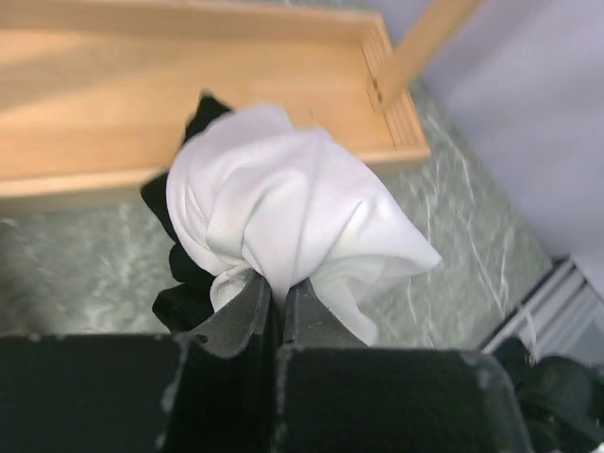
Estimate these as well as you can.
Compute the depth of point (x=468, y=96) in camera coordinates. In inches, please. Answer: 23.3 in.
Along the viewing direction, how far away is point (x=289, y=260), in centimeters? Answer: 12.5 cm.
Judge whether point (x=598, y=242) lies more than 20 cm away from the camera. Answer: Yes.
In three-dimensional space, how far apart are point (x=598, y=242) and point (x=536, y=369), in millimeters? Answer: 283 mm.
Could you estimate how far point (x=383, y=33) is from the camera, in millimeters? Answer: 542 mm.
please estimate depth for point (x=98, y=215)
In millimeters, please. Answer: 387 mm.
